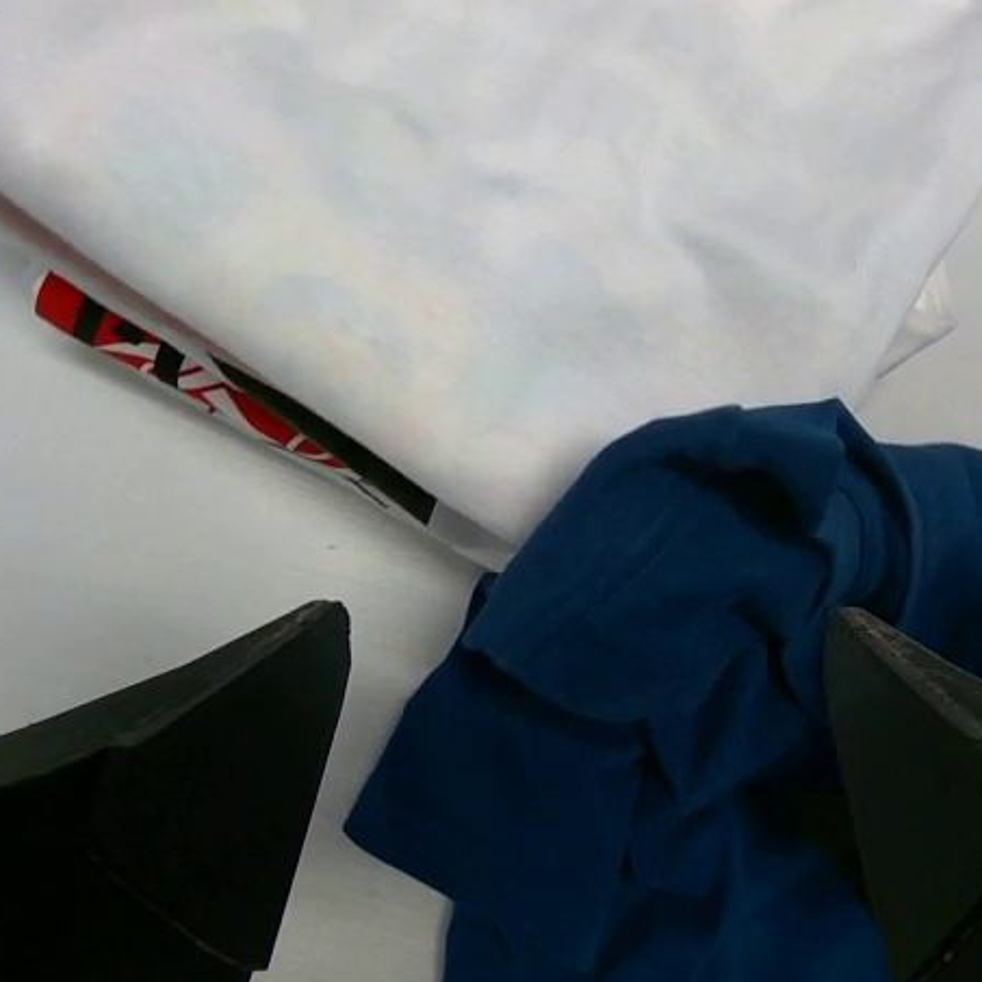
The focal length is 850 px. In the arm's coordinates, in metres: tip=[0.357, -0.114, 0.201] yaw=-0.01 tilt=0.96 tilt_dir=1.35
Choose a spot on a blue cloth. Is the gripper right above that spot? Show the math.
Blue cloth: pixel (592, 779)
Where the gripper would land: (515, 607)
Gap right in the picture ≈ 0.047 m
Gap up in the picture ≈ -0.070 m
Picture right, in the arm's axes = (cos(yaw), sin(yaw)) = (cos(-0.01), sin(-0.01)) = (1.000, -0.010)
Picture up, in the arm's axes = (-sin(yaw), cos(yaw)) = (0.010, 1.000)
Move = gap right × picture right + gap up × picture up = 0.047 × (1.000, -0.010) + (-0.070) × (0.010, 1.000) = (0.046, -0.070) m
Target = tip + move = (0.357, -0.114) + (0.046, -0.070) = (0.403, -0.184) m
Distance to move = √(0.046² + (-0.070)²) = 0.084 m
Lined up (within 0.02 m)? 0.084 ≥ 0.02, so no
